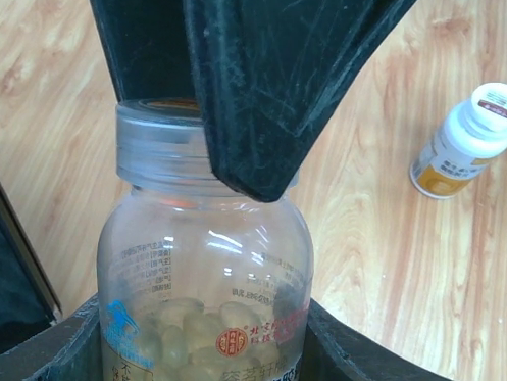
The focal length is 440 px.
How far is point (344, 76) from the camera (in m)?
0.07
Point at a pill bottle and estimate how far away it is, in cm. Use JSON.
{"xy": [207, 253], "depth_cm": 9.1}
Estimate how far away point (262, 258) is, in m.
0.09
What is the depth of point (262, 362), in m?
0.10
